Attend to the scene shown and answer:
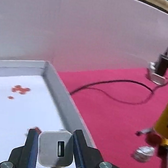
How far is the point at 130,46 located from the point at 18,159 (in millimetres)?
546

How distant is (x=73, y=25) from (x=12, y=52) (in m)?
0.170

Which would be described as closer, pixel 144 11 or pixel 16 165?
pixel 16 165

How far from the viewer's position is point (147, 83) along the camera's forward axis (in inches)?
21.49

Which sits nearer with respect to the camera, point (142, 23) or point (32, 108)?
point (32, 108)

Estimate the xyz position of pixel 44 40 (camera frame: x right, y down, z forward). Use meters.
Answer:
(-0.097, -0.109, 0.400)

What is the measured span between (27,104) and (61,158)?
225mm

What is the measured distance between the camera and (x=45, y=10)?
361 mm

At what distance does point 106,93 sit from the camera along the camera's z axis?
0.429 meters

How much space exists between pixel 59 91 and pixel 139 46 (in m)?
0.390

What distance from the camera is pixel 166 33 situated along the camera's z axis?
0.637m

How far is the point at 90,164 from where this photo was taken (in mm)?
81

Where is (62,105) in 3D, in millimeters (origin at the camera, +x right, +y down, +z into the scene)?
(-41, 41, 317)

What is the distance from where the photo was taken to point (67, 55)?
1.499 ft

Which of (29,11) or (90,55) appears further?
(90,55)

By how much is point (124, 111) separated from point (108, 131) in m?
0.087

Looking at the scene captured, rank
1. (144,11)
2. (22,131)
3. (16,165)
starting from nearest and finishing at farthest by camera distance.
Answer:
(16,165) → (22,131) → (144,11)

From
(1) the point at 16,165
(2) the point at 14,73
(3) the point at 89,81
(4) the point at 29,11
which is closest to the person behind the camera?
(1) the point at 16,165

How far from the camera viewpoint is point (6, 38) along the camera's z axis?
34.6 centimetres

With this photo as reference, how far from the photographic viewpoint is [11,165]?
0.071m

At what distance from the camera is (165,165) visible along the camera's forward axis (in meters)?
0.262

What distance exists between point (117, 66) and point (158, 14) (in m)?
0.272

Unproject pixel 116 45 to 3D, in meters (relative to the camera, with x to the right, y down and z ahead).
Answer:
(0.109, -0.125, 0.527)
